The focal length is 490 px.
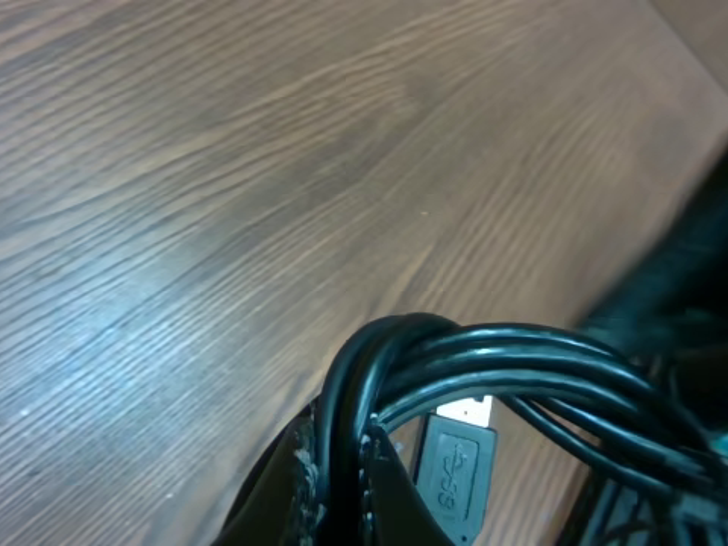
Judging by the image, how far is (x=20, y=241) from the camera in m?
0.251

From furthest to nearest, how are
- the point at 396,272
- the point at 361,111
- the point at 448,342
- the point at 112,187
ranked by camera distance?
the point at 361,111, the point at 396,272, the point at 112,187, the point at 448,342

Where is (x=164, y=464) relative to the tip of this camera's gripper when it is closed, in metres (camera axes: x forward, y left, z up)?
(0.151, 0.097, -0.064)

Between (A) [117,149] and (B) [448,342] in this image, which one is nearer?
(B) [448,342]

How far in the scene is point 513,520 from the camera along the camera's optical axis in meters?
0.327

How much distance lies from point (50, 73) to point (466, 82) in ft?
1.126

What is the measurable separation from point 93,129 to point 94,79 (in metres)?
0.037

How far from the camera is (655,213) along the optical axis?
53.8cm

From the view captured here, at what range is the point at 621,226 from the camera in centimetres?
50.1

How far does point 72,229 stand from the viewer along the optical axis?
265mm

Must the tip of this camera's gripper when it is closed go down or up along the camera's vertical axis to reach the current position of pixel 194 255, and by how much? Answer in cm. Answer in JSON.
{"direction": "up", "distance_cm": 4.4}

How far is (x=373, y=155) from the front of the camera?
15.11 inches

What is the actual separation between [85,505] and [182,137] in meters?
0.217

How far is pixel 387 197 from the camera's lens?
14.77 inches

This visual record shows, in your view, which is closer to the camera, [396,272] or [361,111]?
[396,272]

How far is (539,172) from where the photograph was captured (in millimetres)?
472

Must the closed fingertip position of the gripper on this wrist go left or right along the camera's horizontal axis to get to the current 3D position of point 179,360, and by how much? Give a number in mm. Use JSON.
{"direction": "left", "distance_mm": 97}

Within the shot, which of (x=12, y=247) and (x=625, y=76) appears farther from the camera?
(x=625, y=76)

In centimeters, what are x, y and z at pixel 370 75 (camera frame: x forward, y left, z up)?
(41.5, -0.5, 16.6)

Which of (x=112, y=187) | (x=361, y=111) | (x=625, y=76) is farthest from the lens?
(x=625, y=76)

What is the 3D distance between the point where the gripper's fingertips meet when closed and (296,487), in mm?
28

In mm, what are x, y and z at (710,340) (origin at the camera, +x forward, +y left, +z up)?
(145, -100, -20)

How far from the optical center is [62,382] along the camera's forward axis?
238 millimetres

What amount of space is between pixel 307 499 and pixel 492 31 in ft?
1.805

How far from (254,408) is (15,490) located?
0.115 meters

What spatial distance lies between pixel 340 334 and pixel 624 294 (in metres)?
0.209

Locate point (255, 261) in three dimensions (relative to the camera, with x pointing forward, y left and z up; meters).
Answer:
(0.308, 0.068, 0.007)
